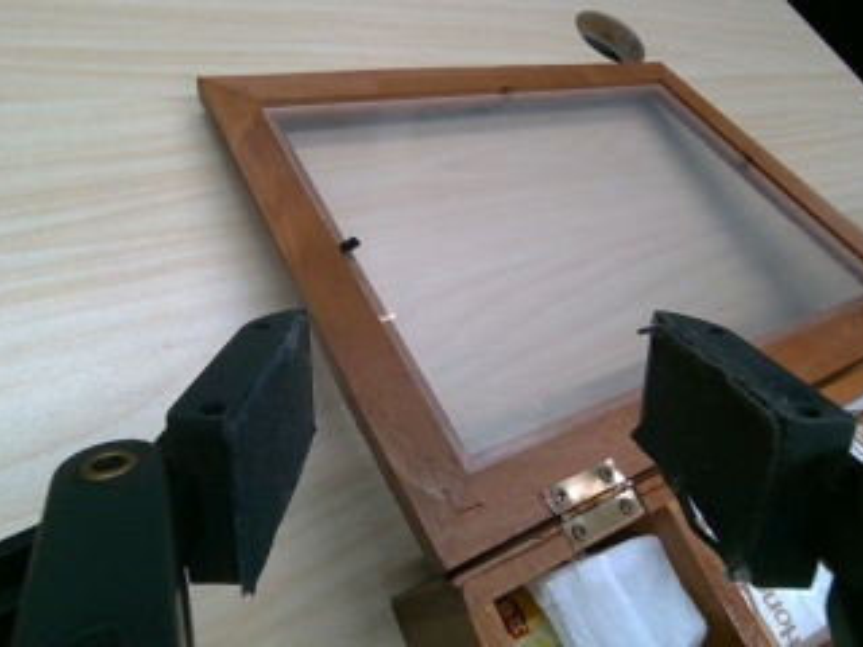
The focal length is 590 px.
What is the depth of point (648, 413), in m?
0.098
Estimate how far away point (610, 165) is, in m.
0.300
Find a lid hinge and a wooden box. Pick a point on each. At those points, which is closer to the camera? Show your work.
Lid hinge: at (591, 500), depth ≈ 14.5 cm
Wooden box: at (508, 208), depth ≈ 25.9 cm
Depths: 14.5 < 25.9
Answer: lid hinge
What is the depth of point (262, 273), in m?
0.203
